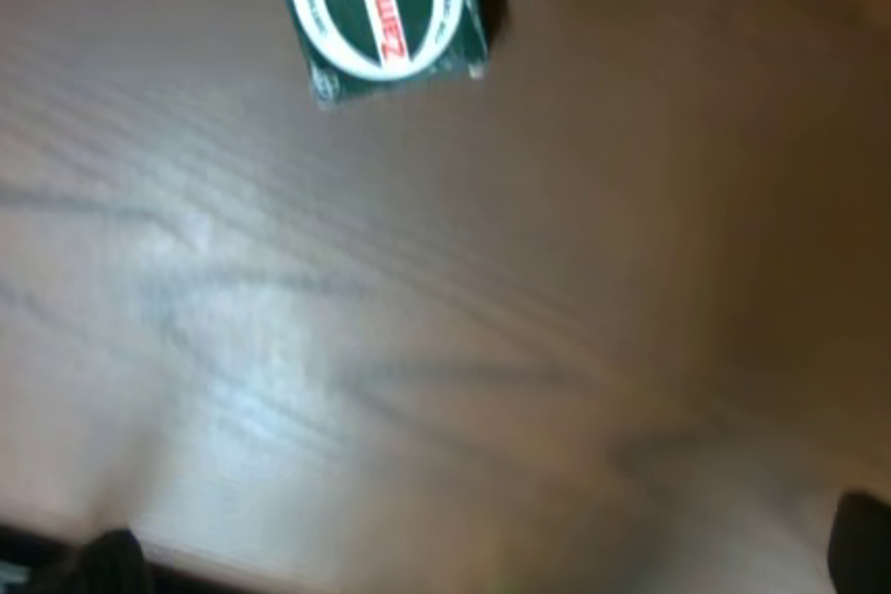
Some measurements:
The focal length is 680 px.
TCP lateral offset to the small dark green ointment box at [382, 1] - 29 mm left
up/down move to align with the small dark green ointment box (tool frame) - 74 mm up
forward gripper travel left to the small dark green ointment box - 170 mm
